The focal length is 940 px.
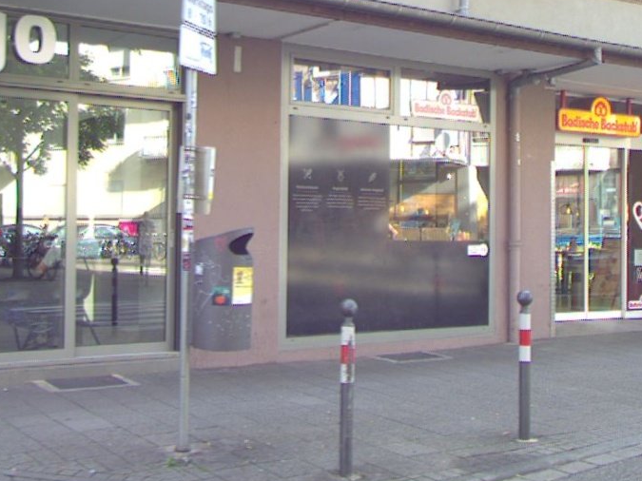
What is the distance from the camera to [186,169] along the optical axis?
5.66 metres

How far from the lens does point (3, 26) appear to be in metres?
7.05

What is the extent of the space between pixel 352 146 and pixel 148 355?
2925 millimetres

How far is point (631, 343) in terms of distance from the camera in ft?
33.9

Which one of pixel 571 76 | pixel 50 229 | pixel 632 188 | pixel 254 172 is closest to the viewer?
pixel 50 229

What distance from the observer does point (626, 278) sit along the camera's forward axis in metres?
13.5

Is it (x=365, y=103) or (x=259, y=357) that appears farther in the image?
(x=365, y=103)

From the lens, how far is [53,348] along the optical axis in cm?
775

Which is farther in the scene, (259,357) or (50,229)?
(259,357)

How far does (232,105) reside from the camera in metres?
8.64

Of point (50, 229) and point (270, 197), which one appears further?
point (270, 197)

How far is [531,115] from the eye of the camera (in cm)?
1102

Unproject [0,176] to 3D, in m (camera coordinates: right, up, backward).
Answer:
(-4.94, 0.94, -14.01)

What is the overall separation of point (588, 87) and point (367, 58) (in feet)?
14.0

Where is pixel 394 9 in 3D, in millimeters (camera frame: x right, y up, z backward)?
(630, 1968, -8279)

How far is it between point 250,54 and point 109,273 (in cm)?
405

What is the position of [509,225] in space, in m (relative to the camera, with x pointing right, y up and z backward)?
(2.08, 0.17, -10.71)

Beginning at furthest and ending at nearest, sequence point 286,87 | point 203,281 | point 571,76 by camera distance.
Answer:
point 571,76 → point 286,87 → point 203,281

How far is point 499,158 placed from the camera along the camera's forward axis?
10744 millimetres

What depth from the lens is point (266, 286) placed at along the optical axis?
893cm

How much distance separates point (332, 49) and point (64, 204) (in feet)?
10.3

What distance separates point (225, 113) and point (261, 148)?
0.49m

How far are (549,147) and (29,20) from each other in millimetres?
6656
